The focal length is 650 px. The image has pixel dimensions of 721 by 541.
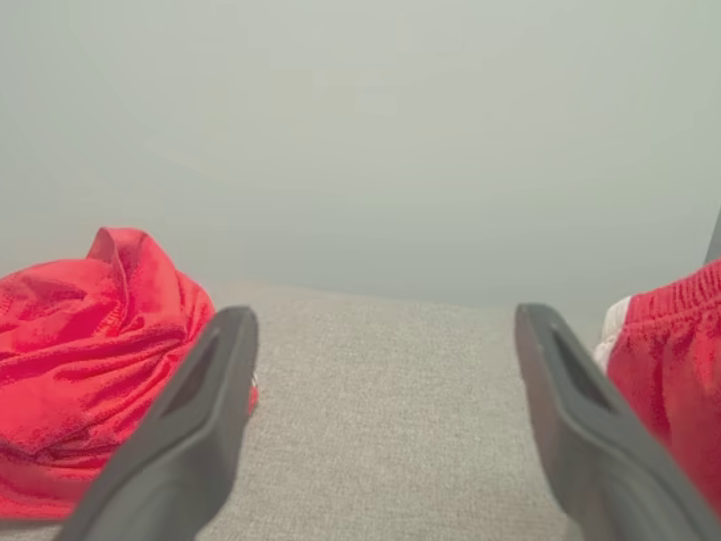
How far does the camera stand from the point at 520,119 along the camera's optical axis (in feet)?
2.23

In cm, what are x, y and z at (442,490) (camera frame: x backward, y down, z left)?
(-30.3, 10.0, -3.7)

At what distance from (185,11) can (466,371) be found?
1.599ft

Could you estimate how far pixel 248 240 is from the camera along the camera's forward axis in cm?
76.6

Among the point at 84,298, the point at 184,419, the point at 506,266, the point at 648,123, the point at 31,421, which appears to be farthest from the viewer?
the point at 506,266

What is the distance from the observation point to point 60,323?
1.012ft

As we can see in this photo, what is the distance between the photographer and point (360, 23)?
2.155 ft

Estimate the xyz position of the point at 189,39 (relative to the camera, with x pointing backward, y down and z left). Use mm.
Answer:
(-679, -240, 177)

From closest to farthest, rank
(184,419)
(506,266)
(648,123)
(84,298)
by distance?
(184,419) → (84,298) → (648,123) → (506,266)

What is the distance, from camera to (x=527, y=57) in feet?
2.15

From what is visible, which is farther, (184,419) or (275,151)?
(275,151)

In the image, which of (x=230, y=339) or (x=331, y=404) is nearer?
(x=230, y=339)

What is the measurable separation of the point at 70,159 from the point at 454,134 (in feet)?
1.40

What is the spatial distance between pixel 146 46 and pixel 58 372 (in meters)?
0.50

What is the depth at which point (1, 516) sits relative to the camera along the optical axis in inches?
10.65

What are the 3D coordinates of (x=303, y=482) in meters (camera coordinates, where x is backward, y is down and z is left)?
(-0.305, 0.096, 0.025)

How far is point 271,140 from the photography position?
716 mm

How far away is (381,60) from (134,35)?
25.9 cm

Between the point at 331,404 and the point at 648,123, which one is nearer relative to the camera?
the point at 331,404

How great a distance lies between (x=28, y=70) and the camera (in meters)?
0.71

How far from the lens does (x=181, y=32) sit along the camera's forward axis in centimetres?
67.6

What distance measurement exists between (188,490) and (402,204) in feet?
2.17

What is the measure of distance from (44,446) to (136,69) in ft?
1.73
